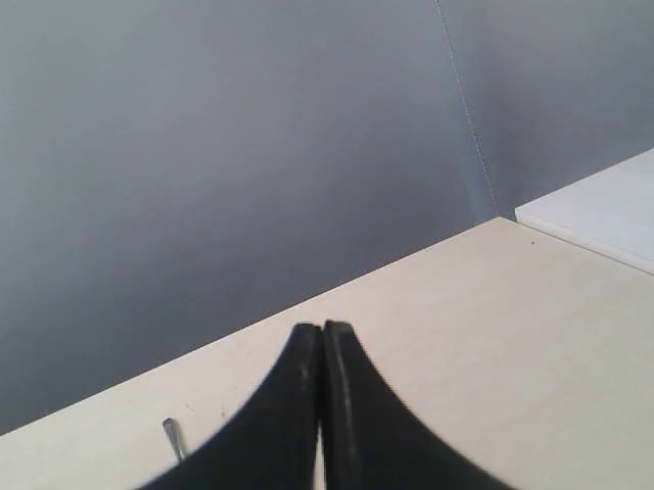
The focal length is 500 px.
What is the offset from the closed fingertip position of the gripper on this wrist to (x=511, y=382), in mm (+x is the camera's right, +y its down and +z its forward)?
(161, 105, 317)

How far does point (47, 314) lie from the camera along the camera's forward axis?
0.89 meters

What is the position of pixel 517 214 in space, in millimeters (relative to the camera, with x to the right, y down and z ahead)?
(286, -13, 754)

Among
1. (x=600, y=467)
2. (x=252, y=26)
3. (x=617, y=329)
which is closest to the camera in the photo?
(x=600, y=467)

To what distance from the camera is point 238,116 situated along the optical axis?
0.87 meters

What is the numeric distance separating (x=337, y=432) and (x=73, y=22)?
86.3 cm

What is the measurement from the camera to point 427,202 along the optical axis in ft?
3.29

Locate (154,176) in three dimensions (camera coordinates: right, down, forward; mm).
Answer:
(-293, -82, 869)

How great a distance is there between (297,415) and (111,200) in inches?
34.16

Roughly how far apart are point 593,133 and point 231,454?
107.3 cm

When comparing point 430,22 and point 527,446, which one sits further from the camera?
point 430,22

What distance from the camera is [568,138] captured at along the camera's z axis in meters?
0.98

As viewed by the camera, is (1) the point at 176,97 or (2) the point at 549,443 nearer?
(2) the point at 549,443

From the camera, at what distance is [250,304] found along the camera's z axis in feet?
3.21

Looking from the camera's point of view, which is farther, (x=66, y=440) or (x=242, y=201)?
(x=242, y=201)

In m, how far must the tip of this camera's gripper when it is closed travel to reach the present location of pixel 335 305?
0.56

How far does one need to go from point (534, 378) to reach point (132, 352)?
29.44 inches

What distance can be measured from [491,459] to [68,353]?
79.7 cm

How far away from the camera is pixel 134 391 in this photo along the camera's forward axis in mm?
645

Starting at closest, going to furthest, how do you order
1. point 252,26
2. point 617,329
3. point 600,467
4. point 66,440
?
point 600,467, point 617,329, point 66,440, point 252,26

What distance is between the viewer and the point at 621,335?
17.47 inches

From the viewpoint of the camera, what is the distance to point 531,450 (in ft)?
1.21

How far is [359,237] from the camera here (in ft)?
3.26

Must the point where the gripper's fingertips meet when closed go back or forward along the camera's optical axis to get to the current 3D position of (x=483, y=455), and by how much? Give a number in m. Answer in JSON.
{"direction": "forward", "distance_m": 0.258}

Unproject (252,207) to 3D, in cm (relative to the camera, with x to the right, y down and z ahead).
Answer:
(-13.4, -3.0, 92.7)

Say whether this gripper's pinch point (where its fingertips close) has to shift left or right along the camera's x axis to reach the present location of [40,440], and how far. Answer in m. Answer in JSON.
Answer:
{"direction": "left", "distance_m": 0.344}

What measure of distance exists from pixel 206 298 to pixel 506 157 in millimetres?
636
